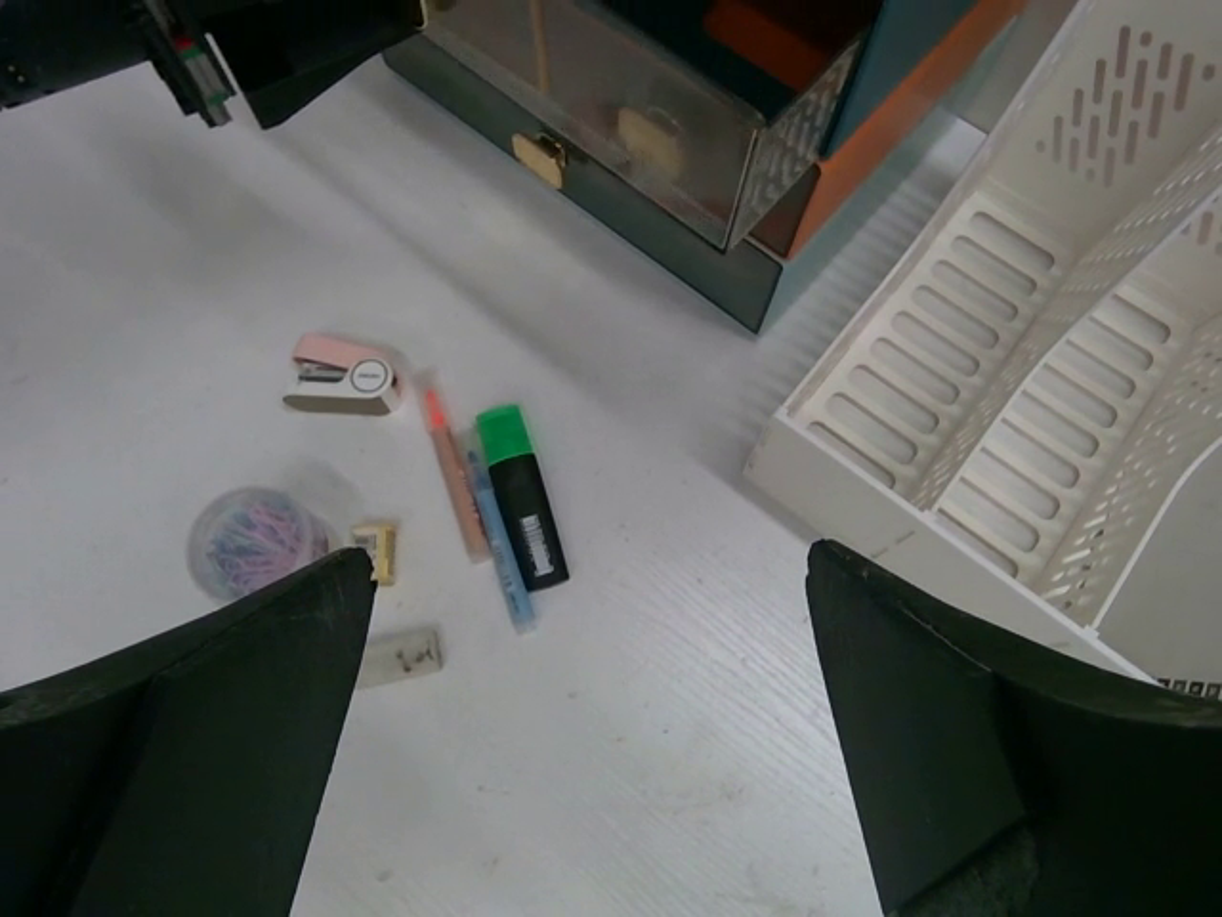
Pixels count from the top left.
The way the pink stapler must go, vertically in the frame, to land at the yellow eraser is down.
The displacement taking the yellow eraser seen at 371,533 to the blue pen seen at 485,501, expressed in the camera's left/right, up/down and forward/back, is 6.0 centimetres to the right, 1.7 centimetres up and 0.9 centimetres forward.
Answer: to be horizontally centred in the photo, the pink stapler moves right.
